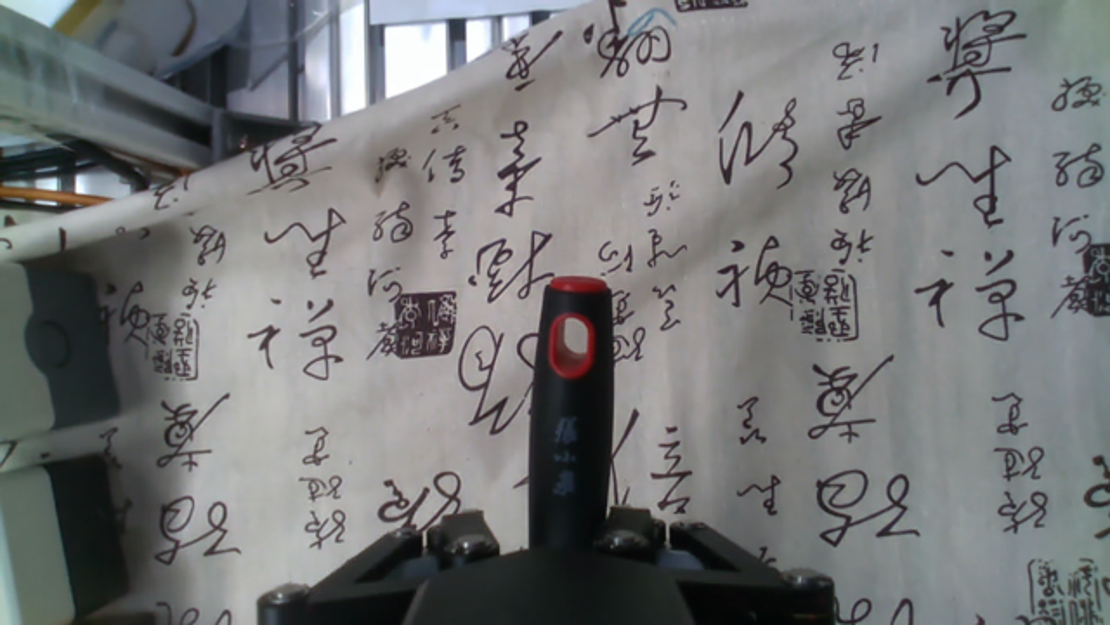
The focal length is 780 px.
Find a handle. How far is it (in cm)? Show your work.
Location: (573, 391)
Endpoints: (531, 411), (611, 414)
Size in pixels = √((611 − 531)² + (414 − 411)²) = 80 px
Physical size ≈ 2.4 cm
Distance from the camera = focal length × physical size / size in pixels = 780 × 2.4 / 80 = 23.4 cm
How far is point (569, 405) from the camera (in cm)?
23.3
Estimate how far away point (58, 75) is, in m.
0.256
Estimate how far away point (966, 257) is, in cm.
34.3
